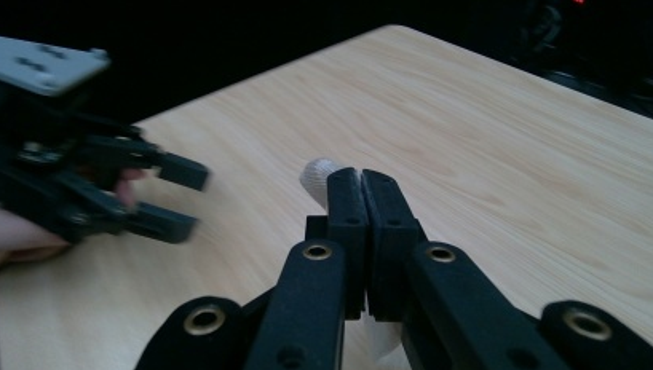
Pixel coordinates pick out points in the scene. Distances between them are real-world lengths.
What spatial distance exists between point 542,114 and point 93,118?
44.1cm

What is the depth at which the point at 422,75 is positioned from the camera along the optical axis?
0.46 m

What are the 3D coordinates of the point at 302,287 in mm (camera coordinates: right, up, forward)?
(-4, -19, 63)

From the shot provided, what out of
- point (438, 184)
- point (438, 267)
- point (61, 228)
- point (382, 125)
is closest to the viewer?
point (438, 267)

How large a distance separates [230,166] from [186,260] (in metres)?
0.11

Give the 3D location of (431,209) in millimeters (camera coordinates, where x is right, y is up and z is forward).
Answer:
(91, -21, 300)

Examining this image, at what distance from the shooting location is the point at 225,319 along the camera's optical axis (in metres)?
0.06

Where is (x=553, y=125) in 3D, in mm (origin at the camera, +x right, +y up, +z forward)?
(251, 66, 379)

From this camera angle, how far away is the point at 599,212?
0.29m

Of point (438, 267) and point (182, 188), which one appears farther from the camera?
point (182, 188)

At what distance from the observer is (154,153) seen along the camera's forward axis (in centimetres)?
26.6

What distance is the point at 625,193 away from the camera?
0.30m

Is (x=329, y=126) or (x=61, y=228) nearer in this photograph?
(x=61, y=228)

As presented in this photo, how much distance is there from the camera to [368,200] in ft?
0.31

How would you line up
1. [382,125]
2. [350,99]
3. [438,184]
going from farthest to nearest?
1. [350,99]
2. [382,125]
3. [438,184]

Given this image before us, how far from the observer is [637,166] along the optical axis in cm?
33.0

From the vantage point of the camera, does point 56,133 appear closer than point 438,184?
Yes

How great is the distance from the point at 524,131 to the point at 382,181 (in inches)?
13.22

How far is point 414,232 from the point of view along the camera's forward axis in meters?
0.08

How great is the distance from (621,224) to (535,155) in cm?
9.5

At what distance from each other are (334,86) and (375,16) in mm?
635

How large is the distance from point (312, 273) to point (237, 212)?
25.0cm

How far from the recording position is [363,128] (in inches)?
15.14
